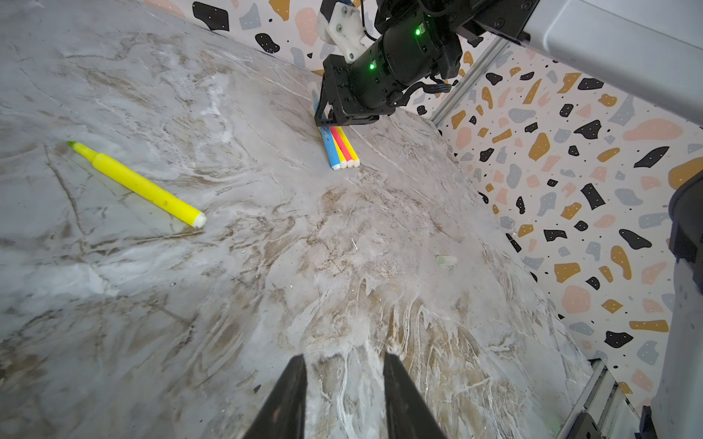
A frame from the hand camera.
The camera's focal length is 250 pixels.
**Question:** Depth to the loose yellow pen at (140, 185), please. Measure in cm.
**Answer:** It's roughly 22.1 cm from the lens.

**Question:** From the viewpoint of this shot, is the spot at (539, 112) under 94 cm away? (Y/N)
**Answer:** Y

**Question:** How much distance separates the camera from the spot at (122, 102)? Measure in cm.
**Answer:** 26.8 cm or so.

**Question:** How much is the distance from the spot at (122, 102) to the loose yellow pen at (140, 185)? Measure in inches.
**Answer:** 4.7 in or so.

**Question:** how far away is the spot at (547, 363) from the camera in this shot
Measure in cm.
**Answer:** About 43.1 cm.

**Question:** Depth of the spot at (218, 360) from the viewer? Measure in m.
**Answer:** Maybe 0.196 m.

